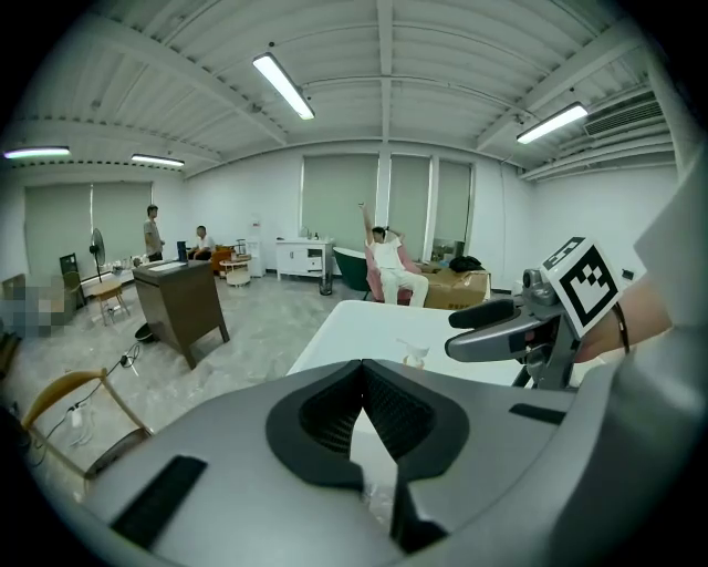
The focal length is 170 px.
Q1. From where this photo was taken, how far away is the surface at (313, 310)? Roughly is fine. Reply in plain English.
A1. I'd say 7ft.

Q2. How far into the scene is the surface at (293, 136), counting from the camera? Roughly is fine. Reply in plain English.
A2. Approximately 8ft.

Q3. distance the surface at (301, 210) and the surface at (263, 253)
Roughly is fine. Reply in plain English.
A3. I get 4ft.

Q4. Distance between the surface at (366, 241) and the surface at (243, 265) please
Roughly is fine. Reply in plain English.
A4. That's roughly 9ft.

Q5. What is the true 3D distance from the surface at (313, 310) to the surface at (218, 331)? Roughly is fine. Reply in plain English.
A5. Roughly 4ft in a straight line.

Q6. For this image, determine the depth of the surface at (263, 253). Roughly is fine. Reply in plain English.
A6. Depth: 11ft.

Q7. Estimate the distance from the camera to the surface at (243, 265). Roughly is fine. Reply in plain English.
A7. Roughly 10ft from the viewpoint.

